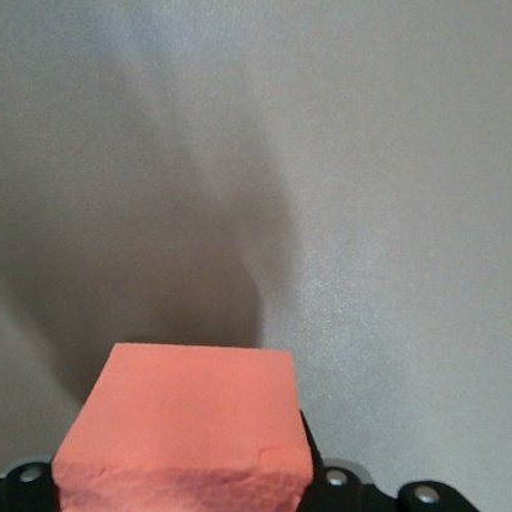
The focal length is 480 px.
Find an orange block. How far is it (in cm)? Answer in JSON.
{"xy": [182, 459], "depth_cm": 11.1}
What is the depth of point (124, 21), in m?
0.15
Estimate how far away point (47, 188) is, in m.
0.16
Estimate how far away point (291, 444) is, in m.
0.12
